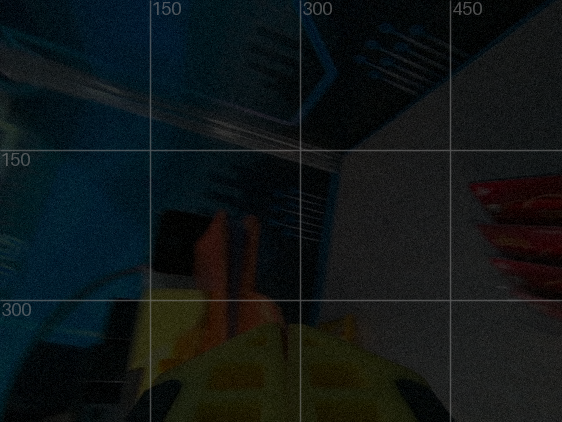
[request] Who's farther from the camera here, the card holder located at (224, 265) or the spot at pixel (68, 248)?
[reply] the spot at pixel (68, 248)
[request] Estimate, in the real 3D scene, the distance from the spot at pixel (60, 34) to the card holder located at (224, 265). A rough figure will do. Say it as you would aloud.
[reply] seventy-four centimetres
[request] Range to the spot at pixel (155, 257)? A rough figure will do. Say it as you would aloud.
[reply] twenty-one centimetres
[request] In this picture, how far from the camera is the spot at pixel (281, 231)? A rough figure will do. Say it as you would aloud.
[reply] eighty-three centimetres
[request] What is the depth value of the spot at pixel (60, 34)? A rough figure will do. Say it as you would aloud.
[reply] sixty-three centimetres
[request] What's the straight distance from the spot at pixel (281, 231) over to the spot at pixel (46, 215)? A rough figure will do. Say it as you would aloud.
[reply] fifty centimetres
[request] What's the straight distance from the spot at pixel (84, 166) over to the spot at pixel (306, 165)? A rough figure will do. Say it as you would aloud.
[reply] fifty-one centimetres
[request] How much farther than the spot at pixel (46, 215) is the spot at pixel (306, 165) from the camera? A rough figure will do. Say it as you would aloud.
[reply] twenty centimetres
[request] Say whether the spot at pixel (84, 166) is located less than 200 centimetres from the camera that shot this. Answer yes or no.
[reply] yes
